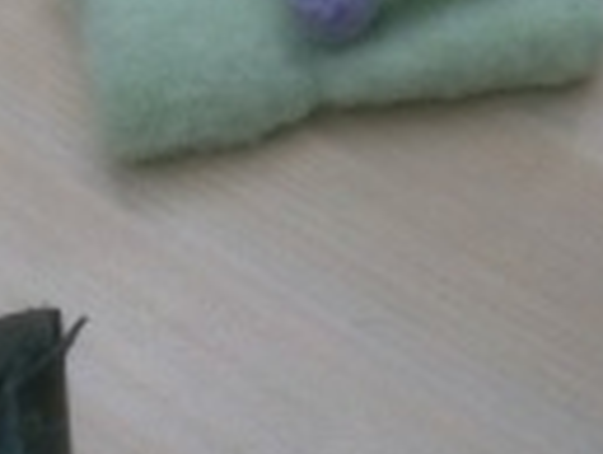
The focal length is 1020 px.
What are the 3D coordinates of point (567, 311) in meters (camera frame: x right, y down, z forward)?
(0.040, 0.013, 0.154)

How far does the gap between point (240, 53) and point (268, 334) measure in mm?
48

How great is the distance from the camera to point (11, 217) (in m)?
0.173

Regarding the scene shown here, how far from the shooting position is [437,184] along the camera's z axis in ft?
0.558

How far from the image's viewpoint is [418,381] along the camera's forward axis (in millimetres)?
148

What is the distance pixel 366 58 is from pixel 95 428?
0.245 ft

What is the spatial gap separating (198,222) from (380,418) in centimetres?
4.7

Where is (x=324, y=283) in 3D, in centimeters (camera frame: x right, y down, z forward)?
(0.4, 0.9, 16.0)

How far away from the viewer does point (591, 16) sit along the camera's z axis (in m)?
0.173

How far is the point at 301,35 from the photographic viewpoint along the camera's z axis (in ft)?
0.566

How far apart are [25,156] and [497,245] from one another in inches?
3.28

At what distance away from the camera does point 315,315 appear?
156 mm

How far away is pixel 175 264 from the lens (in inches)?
6.45

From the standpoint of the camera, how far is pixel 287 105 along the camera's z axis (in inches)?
6.81

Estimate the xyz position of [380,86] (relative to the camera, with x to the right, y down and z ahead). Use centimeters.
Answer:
(1.3, -2.3, 17.3)

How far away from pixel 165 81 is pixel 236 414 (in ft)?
0.183

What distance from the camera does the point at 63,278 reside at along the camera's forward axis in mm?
164

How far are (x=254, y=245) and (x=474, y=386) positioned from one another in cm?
4.3
